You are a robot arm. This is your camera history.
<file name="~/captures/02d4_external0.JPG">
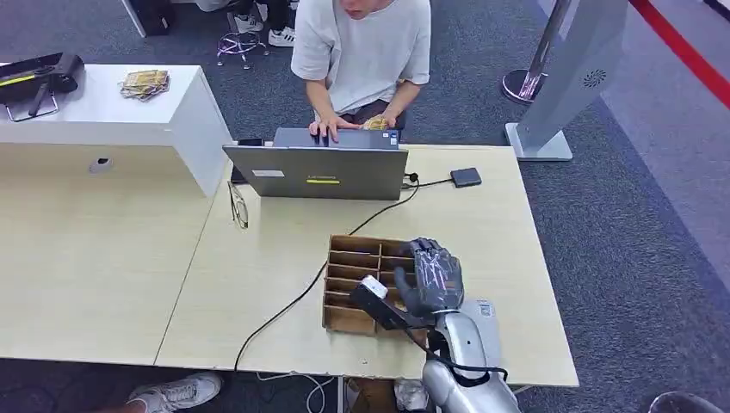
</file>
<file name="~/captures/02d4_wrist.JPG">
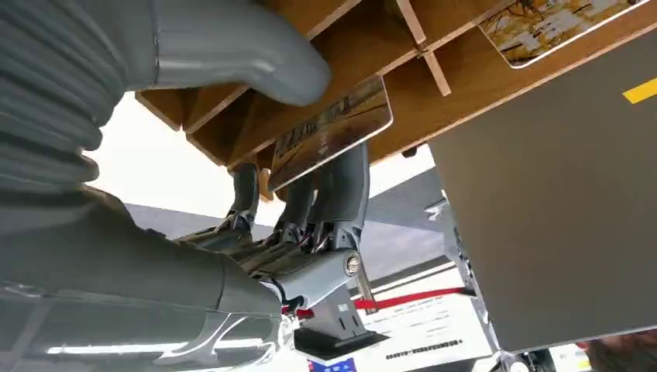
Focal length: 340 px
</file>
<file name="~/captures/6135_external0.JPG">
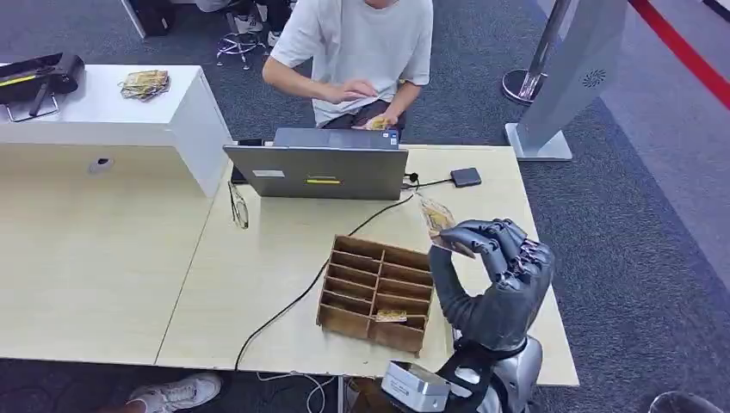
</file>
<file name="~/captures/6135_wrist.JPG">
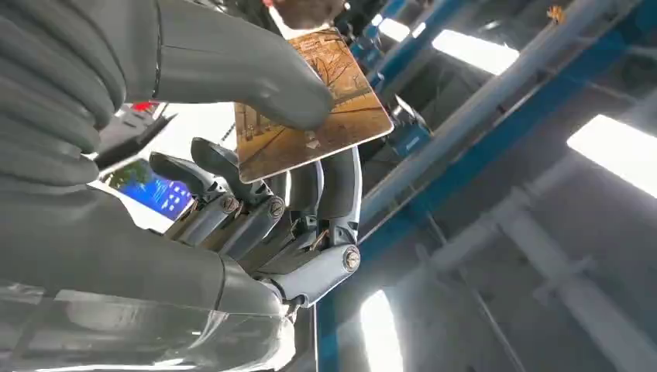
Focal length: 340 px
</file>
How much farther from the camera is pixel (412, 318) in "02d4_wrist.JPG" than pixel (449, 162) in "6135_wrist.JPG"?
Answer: 135.7 inches
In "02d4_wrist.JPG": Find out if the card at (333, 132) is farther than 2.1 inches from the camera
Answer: yes
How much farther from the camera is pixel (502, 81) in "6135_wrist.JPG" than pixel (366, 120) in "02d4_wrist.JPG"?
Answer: 92.3 inches
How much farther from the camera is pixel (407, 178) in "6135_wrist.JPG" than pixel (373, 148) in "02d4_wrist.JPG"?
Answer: 99.7 inches
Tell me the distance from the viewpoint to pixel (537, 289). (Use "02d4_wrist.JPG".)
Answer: 8.7 inches
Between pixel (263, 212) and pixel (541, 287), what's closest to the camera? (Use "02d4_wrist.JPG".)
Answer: pixel (541, 287)
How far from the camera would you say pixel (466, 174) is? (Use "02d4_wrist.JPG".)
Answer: 11.2 inches
